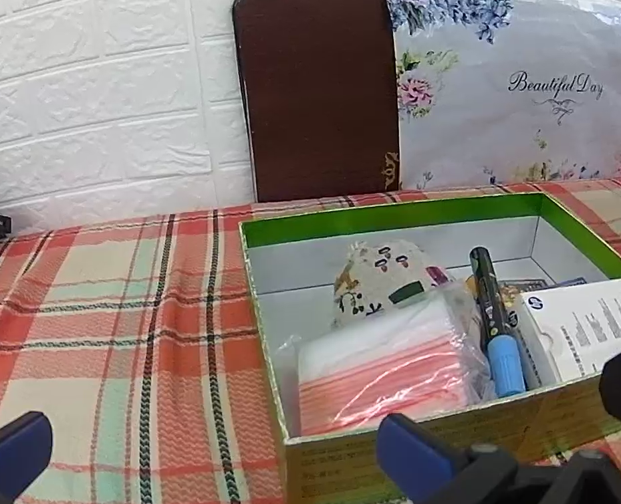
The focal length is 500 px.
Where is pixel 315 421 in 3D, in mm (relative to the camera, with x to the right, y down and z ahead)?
(4, 88, 252)

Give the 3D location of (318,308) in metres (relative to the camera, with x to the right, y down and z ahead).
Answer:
(0.006, 0.044, 0.389)

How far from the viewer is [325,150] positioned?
0.57m

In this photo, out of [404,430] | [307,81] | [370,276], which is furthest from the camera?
[307,81]

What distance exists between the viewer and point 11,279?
0.43 m

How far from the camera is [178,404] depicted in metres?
0.30

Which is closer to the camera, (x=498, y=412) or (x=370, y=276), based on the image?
(x=498, y=412)

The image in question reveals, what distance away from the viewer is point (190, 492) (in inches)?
9.72

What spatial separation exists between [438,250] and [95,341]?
294mm

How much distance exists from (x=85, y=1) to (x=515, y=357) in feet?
1.68

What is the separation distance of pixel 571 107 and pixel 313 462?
0.60 m

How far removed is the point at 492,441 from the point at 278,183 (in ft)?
1.35

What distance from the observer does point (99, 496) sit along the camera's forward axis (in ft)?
0.78

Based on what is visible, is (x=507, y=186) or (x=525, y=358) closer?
(x=525, y=358)

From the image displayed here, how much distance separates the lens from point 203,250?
48.0 cm

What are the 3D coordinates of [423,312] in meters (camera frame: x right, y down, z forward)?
(0.061, 0.031, 0.262)

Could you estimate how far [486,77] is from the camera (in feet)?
1.82

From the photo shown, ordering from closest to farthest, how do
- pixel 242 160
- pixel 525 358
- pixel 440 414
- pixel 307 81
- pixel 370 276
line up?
pixel 440 414, pixel 525 358, pixel 370 276, pixel 307 81, pixel 242 160

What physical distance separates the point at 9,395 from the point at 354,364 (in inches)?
9.56

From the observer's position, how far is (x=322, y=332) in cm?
36.5

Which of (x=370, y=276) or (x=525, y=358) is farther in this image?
(x=370, y=276)

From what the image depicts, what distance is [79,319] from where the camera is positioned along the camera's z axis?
379 millimetres

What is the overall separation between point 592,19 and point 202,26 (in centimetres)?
51.0
